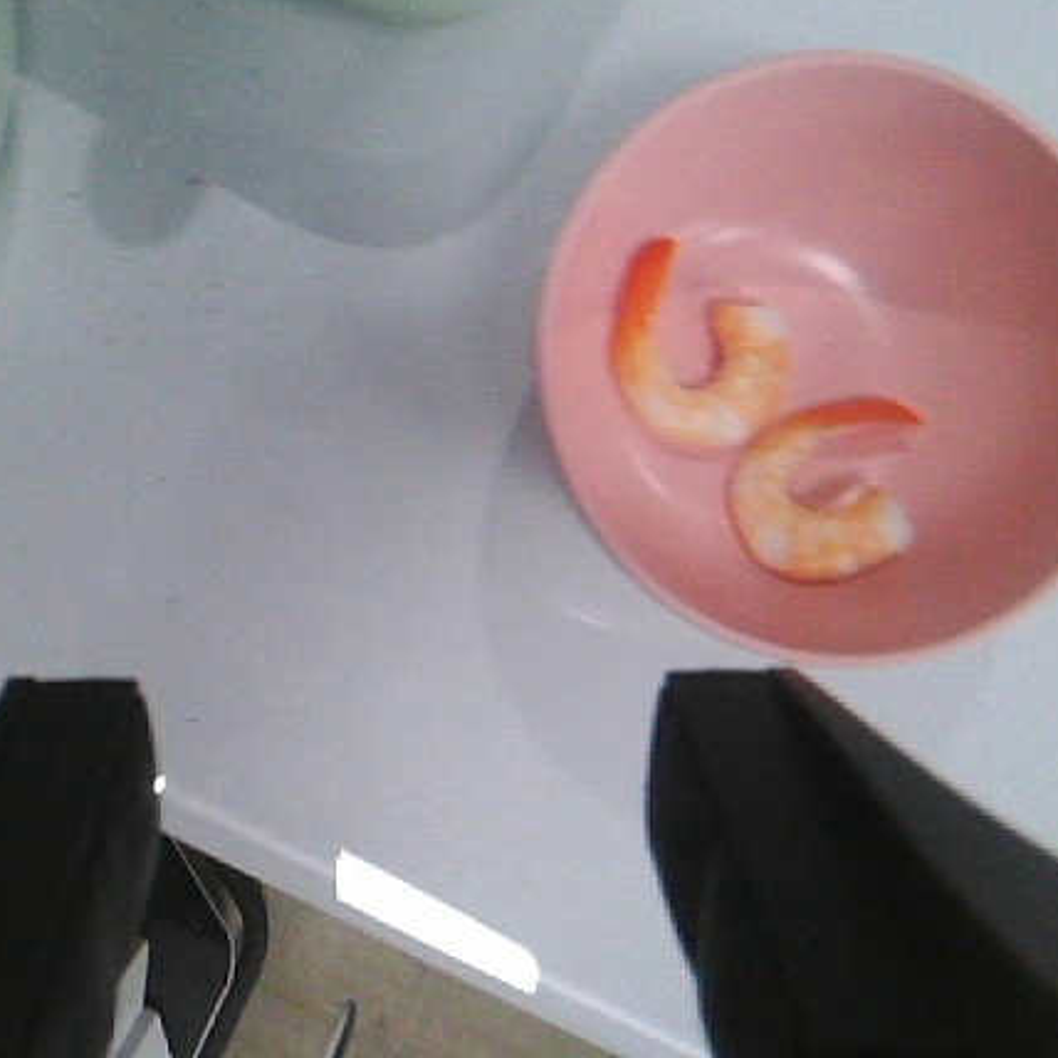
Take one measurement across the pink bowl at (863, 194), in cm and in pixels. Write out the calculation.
Physical size: about 13.2 cm
Opposite edges: (768, 62), (915, 650)
Size in pixels = sqrt((915 - 768)^2 + (650 - 62)^2) = 606 px
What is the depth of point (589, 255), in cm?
27.8
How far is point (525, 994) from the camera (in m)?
0.295
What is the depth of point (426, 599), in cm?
30.5
